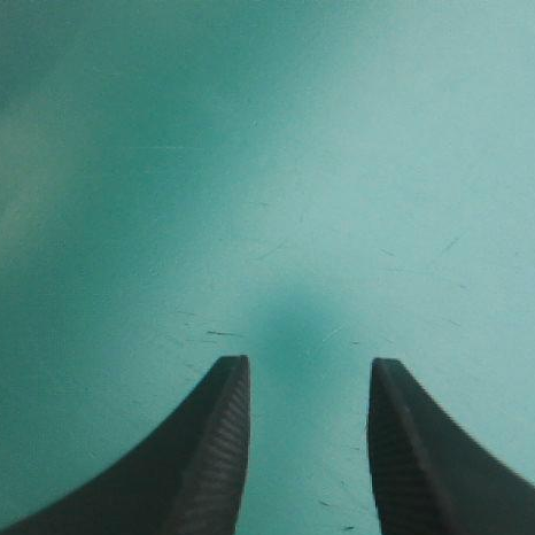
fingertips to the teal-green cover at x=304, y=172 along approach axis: 22.8 centimeters
